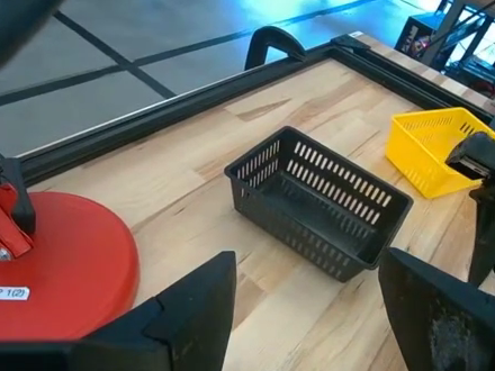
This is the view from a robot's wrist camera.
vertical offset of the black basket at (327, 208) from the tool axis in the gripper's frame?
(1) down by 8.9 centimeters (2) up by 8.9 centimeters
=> (1) down by 8.9 centimeters
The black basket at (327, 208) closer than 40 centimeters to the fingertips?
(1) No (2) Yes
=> (2) Yes
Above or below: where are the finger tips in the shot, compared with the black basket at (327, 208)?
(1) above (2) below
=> (2) below
